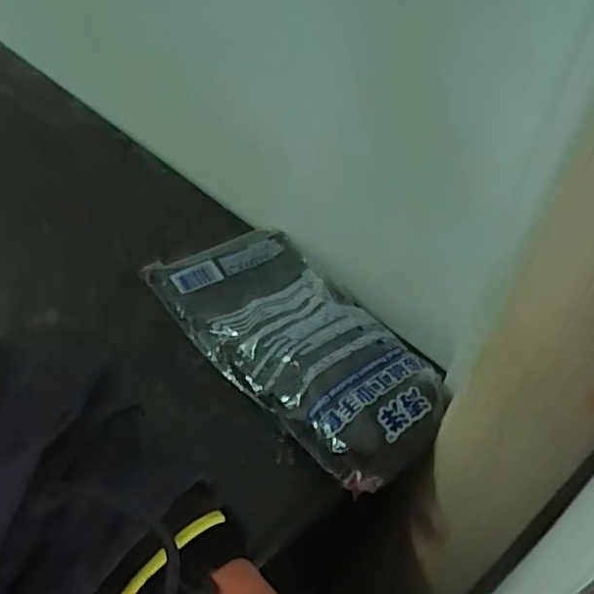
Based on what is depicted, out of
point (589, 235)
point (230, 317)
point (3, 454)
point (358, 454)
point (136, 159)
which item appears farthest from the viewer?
point (136, 159)

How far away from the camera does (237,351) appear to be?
594mm

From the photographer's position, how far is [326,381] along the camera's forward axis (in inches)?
21.17

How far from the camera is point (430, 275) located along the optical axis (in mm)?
869

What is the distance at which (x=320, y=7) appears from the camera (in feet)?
1.16

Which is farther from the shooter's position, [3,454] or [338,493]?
[338,493]

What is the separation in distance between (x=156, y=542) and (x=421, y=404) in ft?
1.06

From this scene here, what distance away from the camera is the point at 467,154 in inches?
27.83

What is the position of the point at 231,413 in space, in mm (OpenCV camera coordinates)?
(-63, 112, 570)

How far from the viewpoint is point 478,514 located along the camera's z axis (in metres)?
0.48

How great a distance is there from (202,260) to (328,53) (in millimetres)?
313

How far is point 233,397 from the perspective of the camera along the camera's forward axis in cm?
58.0

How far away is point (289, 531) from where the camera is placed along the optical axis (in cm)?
52.6

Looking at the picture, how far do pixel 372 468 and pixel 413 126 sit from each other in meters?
0.35

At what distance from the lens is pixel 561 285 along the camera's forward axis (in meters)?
0.34

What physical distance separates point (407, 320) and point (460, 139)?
328mm

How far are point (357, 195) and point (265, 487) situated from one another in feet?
1.22

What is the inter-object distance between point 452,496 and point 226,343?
0.26 metres

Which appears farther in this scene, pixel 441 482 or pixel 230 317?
pixel 230 317

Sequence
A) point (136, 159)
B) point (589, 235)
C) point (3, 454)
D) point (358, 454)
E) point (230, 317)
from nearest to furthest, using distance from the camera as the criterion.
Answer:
1. point (3, 454)
2. point (589, 235)
3. point (358, 454)
4. point (230, 317)
5. point (136, 159)

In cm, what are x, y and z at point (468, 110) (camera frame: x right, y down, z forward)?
(18.3, -20.0, 63.6)

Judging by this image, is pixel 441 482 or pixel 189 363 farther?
pixel 189 363

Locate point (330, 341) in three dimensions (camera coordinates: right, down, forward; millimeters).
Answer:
(32, 43, 569)
